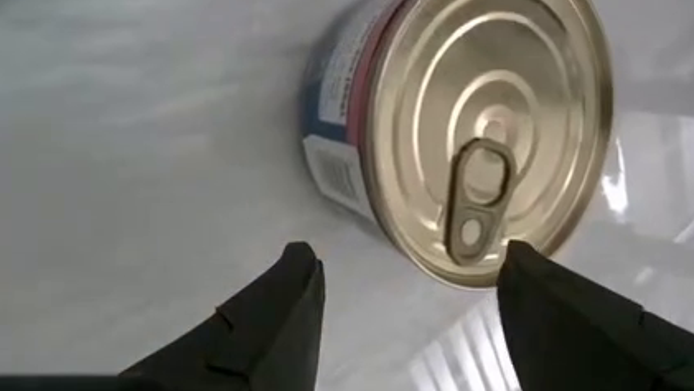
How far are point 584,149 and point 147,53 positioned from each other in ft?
0.378

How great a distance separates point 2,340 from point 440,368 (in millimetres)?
142

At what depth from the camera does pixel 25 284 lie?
12.5cm

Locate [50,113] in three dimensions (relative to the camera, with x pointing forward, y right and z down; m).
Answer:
(0.120, -0.066, -0.019)

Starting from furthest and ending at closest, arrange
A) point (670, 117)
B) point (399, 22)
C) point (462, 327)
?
point (670, 117) → point (462, 327) → point (399, 22)

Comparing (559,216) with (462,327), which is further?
(462,327)

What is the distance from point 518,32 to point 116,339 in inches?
4.96

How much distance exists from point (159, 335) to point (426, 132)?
0.089 m

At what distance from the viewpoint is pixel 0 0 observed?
111mm

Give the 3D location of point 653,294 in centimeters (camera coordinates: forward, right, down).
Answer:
(27.6, 16.0, 5.2)

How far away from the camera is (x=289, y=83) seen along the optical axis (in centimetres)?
14.7

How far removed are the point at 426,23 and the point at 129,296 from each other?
9.8cm

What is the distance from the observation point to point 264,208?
0.497ft

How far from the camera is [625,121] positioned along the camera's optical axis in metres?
0.232

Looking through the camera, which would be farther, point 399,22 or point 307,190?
point 307,190

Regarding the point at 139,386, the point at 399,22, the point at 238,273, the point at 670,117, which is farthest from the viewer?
the point at 670,117

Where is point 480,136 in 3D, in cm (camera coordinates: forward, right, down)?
(12.4, 3.1, -1.4)

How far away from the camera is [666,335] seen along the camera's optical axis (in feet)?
0.217

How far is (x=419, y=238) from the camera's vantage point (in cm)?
11.9

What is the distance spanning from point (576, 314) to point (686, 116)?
23.7 centimetres

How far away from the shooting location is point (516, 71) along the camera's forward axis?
0.420 feet

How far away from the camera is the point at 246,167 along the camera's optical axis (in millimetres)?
146

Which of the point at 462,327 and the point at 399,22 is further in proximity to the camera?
the point at 462,327
